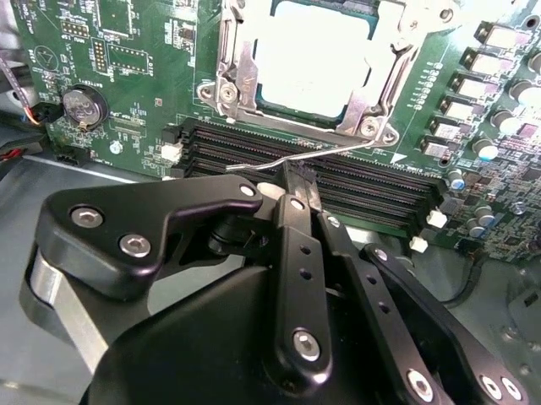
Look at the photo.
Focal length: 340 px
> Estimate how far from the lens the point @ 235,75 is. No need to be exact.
155 mm
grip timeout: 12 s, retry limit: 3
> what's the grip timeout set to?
The grip timeout is 12 s.
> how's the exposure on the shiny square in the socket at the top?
Overexposed, blown out to white.
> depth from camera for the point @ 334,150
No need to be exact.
175 mm
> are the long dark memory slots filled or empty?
The memory slots look empty.
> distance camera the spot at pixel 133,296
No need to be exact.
72 mm
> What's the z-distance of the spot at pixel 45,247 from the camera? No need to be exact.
71 mm
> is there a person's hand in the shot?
No, there's no hand in view.
